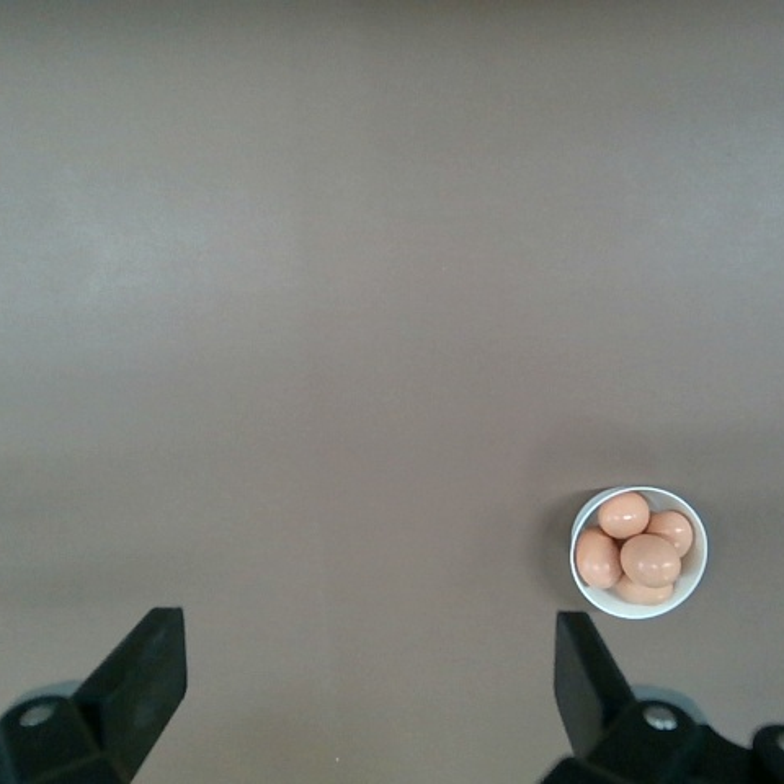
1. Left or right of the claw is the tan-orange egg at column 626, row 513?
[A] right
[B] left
[A] right
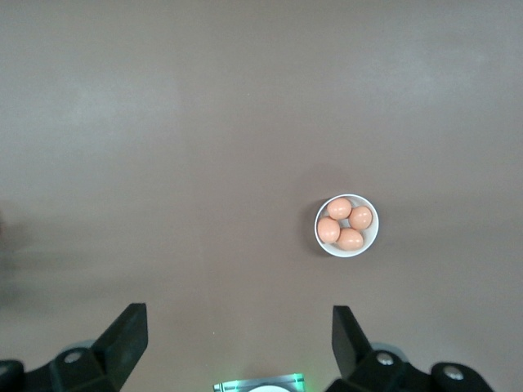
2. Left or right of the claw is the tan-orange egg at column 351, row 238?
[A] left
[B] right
[B] right
